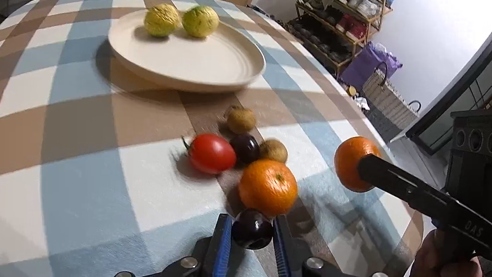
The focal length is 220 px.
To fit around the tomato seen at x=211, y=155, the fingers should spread 3 cm.
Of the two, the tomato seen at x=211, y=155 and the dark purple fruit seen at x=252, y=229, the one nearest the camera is the dark purple fruit.
